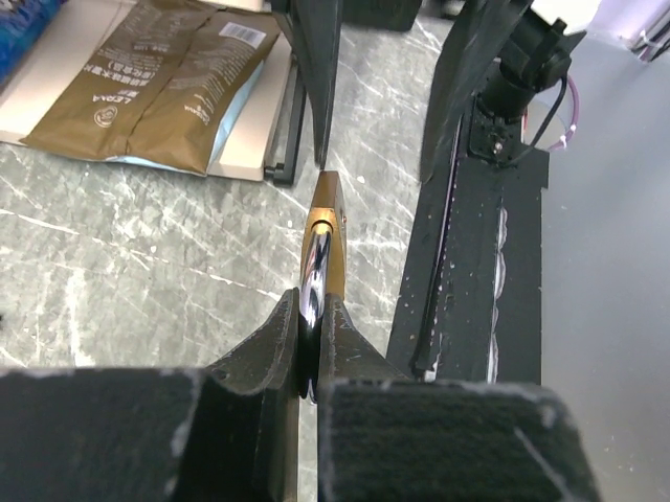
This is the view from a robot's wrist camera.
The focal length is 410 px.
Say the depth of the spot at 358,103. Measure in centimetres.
54.9 centimeters
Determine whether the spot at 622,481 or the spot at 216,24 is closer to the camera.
the spot at 622,481
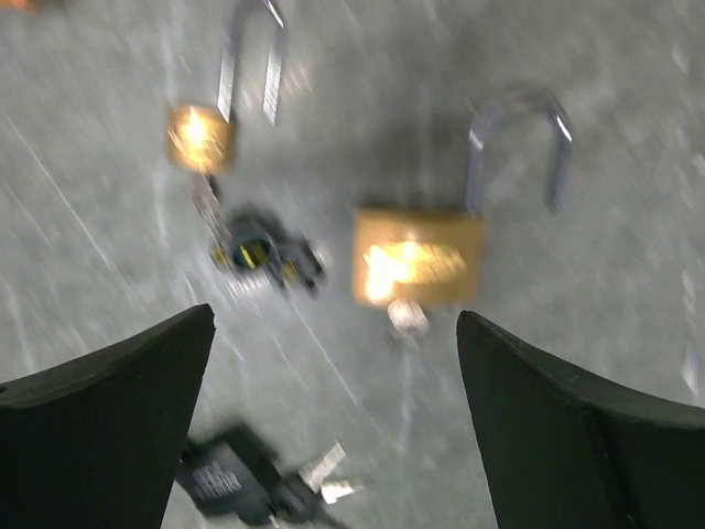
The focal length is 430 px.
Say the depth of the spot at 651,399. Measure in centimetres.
7.9 centimeters
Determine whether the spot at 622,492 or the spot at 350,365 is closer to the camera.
the spot at 622,492
